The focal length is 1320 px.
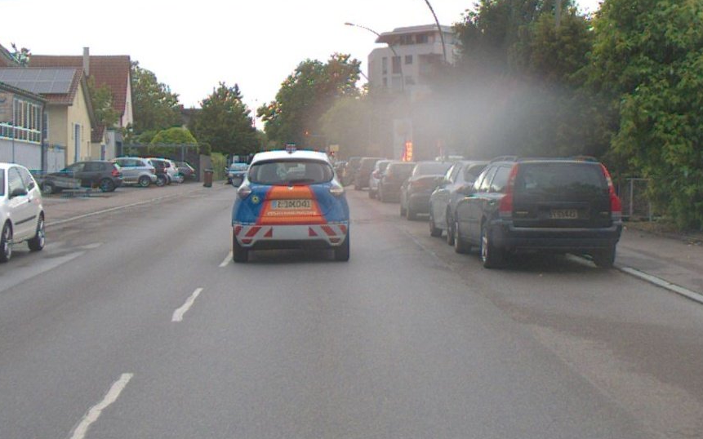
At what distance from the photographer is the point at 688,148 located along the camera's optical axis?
22551mm

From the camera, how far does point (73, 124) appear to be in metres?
74.8

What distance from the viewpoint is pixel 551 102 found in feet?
106

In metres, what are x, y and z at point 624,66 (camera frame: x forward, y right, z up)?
(23.48, 4.87, 2.61)

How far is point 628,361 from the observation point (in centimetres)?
970

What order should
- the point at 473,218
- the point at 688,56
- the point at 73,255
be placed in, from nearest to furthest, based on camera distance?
the point at 473,218, the point at 73,255, the point at 688,56

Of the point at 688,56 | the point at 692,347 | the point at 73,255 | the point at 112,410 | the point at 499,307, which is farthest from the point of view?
the point at 688,56

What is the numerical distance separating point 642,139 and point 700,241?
7.88 feet

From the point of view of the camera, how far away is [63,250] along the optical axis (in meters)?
21.9

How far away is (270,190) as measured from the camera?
59.9ft

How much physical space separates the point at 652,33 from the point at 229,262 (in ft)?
30.3

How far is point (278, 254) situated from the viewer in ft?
60.2

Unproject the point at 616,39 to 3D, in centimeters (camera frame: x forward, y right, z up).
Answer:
(2383, 482, 312)

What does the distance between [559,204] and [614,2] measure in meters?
7.36

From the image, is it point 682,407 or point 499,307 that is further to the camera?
point 499,307

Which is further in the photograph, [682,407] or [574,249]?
[574,249]

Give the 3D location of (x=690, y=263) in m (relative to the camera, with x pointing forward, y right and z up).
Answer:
(17.77, 4.55, -0.55)

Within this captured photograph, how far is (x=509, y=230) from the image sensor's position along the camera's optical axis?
57.2 ft

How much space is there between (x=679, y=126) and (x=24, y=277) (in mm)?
11485

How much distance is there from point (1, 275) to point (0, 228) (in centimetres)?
247

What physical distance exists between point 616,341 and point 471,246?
10099 millimetres

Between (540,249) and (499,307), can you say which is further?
(540,249)

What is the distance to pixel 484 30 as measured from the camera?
150ft
